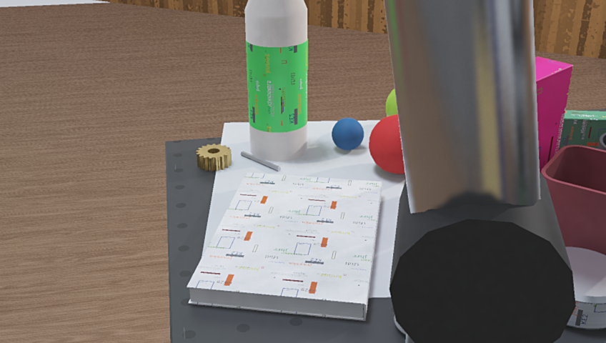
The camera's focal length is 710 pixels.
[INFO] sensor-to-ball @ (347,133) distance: 91cm
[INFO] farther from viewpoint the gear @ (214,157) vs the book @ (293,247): The gear
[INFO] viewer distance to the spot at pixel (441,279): 32cm
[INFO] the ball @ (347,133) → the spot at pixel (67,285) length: 130cm
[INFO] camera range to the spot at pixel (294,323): 62cm
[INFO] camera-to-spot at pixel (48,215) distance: 229cm
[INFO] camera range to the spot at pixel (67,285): 194cm
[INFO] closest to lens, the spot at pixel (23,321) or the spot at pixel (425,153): The spot at pixel (425,153)
